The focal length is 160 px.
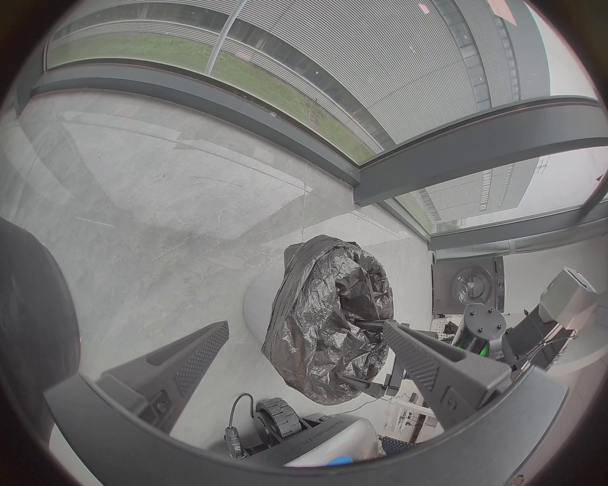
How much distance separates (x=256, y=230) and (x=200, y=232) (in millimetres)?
127

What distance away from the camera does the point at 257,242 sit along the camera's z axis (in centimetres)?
38.2

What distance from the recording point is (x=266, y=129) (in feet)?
1.286

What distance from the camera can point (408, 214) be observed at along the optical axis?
1.015 metres

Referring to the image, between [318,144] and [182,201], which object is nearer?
[182,201]

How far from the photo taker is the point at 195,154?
29.6 cm

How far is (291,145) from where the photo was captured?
0.452 meters

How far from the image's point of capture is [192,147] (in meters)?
0.290

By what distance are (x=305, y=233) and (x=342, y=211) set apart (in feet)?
0.704

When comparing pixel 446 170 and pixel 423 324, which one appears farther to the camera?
pixel 423 324

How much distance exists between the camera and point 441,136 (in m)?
0.370

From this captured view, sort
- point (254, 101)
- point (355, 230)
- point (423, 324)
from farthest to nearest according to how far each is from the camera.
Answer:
point (423, 324) → point (355, 230) → point (254, 101)

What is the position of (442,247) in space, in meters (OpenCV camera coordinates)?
(1.468, 0.039, 1.432)

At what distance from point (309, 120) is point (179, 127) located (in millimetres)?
352

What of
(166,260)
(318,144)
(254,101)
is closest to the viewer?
(166,260)

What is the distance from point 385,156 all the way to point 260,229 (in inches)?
20.53

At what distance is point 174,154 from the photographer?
26.5 cm

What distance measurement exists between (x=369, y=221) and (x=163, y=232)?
2.484 feet

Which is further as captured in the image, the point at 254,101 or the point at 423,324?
the point at 423,324

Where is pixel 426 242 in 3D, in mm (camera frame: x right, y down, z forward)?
(1284, -18, 1491)

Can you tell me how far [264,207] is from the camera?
0.405m

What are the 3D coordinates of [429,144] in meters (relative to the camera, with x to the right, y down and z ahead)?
(0.412, -0.328, 0.407)

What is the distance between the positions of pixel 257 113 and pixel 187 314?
19.97 inches
